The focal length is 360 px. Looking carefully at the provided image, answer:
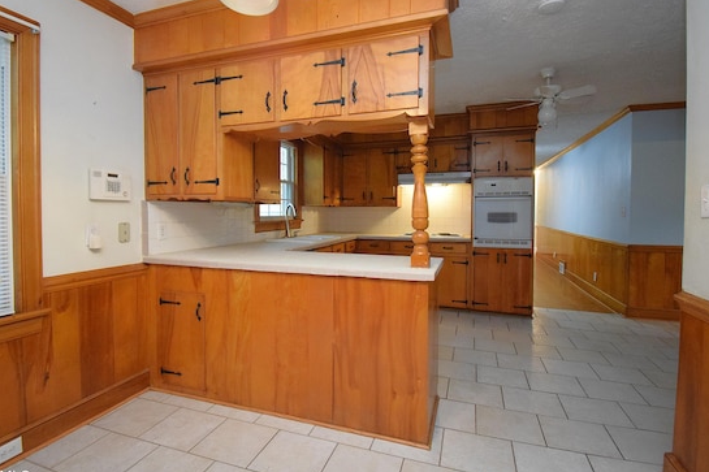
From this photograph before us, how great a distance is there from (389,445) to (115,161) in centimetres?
240

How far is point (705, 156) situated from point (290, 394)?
2.30 meters

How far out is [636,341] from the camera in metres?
3.74

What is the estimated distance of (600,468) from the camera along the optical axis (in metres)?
1.87

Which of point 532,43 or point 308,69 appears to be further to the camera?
point 532,43

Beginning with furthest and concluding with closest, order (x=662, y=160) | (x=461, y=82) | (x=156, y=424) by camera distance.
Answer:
(x=662, y=160)
(x=461, y=82)
(x=156, y=424)

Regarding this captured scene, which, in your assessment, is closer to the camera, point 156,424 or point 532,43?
point 156,424

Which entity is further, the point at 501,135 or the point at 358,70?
the point at 501,135

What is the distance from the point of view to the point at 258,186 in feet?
9.35

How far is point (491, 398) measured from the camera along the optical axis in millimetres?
2523

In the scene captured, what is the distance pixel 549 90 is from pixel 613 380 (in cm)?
247

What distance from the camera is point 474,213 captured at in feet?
14.9

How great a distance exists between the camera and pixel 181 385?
95.3 inches

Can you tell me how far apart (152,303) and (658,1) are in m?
3.86

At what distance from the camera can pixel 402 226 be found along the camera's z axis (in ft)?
17.7

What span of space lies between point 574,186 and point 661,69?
13.0 feet

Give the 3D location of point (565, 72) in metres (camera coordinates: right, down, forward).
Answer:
(1.96, -1.54, 3.42)

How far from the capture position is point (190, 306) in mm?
2363

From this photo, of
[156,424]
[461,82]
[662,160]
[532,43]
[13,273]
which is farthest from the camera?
[662,160]

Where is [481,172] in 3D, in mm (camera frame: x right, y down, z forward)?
(1569, -802, 4524)

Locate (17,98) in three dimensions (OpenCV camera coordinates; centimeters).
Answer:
(-174, -71, 169)

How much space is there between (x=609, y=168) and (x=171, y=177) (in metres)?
5.69

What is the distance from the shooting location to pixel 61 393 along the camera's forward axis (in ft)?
6.37
